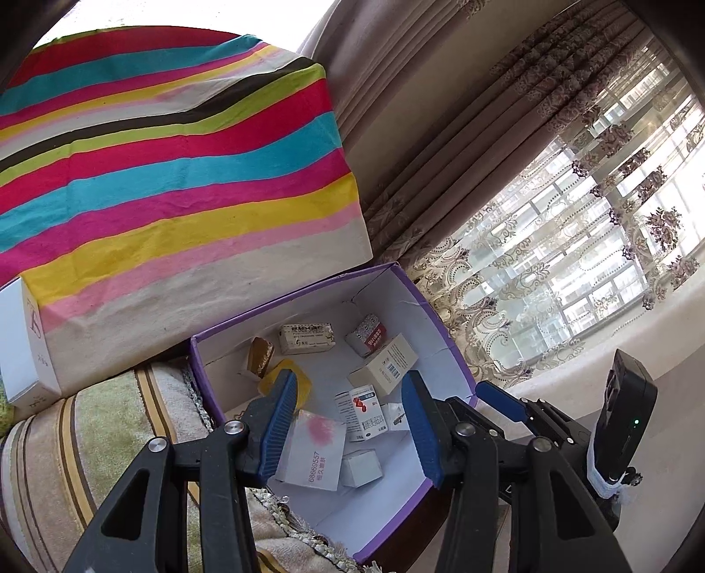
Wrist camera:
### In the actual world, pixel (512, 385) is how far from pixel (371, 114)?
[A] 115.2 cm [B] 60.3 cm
[A] 115.2 cm

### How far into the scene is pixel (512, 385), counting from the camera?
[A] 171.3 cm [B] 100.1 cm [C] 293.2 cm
[B] 100.1 cm

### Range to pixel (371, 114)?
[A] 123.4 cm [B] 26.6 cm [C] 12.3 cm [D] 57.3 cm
[D] 57.3 cm

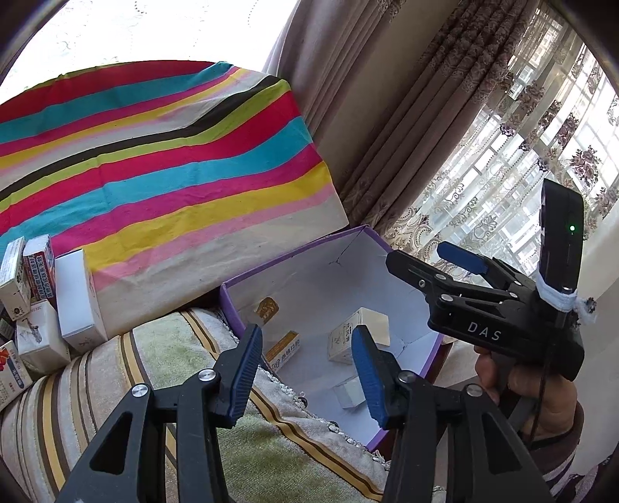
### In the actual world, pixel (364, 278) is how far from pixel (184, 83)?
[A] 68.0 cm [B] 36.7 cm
[A] 68.0 cm

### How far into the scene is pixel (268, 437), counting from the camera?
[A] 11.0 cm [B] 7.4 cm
[A] 11.0 cm

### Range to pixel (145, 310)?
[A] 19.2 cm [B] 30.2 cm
[A] 19.2 cm

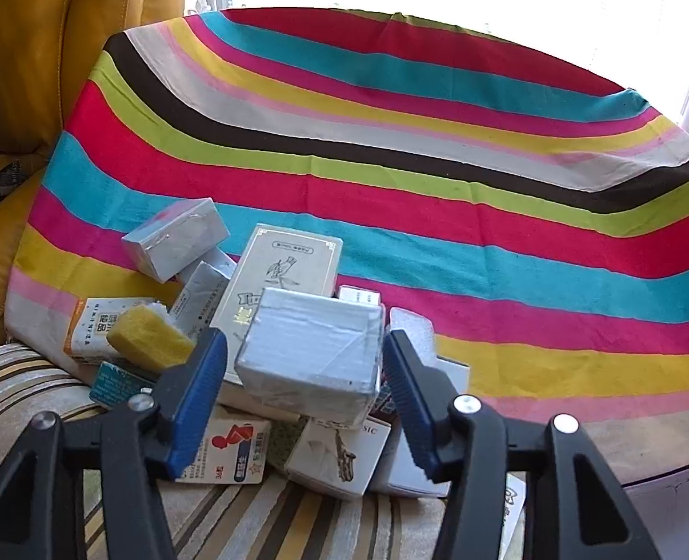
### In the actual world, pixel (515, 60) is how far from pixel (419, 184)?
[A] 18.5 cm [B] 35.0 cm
[B] 35.0 cm

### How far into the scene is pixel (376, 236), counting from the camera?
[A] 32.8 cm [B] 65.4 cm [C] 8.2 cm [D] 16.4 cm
[A] 32.8 cm

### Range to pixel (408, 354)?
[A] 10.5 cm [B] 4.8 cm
[A] 10.5 cm

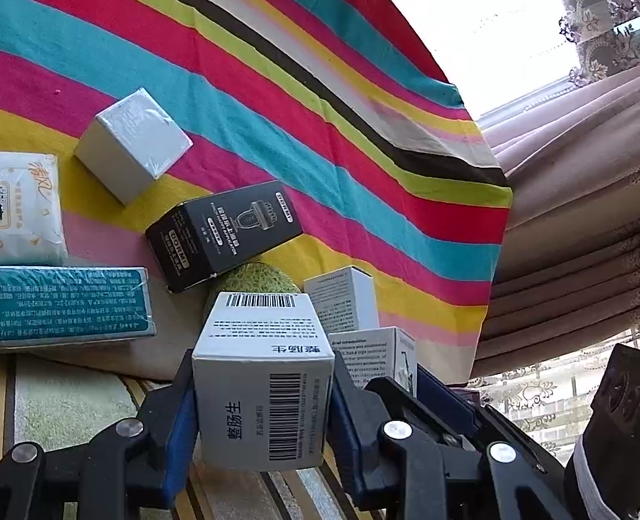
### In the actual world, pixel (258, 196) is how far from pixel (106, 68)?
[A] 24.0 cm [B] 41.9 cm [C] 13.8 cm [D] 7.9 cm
[C] 13.8 cm

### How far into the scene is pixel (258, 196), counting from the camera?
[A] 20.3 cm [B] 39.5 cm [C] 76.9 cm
[A] 20.3 cm

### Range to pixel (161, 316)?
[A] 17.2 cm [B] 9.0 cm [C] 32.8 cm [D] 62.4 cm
[A] 17.2 cm

